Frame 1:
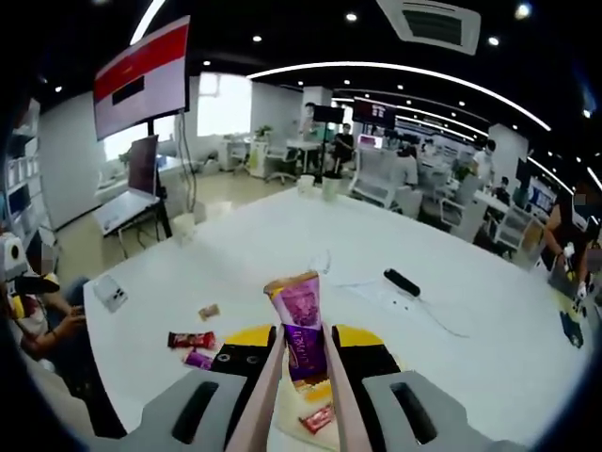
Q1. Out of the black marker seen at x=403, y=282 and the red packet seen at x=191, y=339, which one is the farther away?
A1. Looks like the black marker.

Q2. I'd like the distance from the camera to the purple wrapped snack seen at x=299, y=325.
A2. Maybe 107 millimetres.

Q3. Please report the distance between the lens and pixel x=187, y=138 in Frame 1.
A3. Looks like 3730 millimetres.

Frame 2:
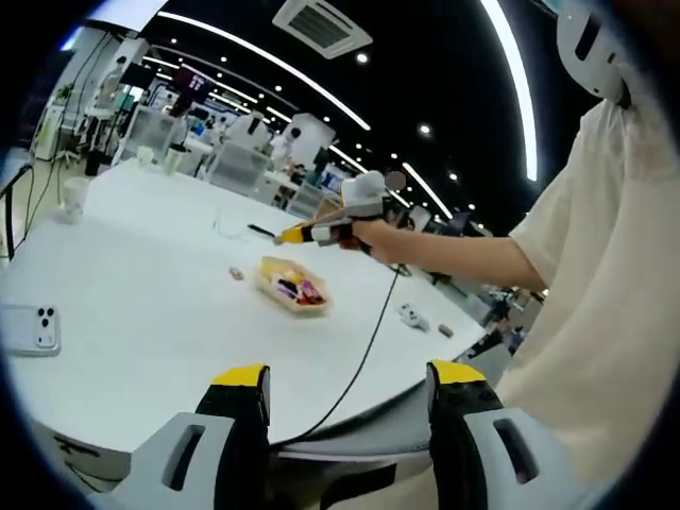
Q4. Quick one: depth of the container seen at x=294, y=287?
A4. It's roughly 517 millimetres from the lens.

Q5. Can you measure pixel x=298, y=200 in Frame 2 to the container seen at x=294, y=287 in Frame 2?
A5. They're about 2946 millimetres apart.

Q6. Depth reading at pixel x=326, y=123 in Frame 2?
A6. I'd say 4966 millimetres.

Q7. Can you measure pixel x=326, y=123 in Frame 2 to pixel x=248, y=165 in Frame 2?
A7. They're about 4322 millimetres apart.

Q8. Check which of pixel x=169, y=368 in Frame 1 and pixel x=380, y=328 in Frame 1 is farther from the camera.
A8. Farther: pixel x=380, y=328 in Frame 1

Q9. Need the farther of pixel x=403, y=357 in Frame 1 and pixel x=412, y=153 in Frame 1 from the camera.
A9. Pixel x=412, y=153 in Frame 1 is further away.

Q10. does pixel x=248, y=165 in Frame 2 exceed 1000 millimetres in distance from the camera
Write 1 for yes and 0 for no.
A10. 1

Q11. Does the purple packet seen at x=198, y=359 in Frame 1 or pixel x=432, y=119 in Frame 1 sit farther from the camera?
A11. It's pixel x=432, y=119 in Frame 1.

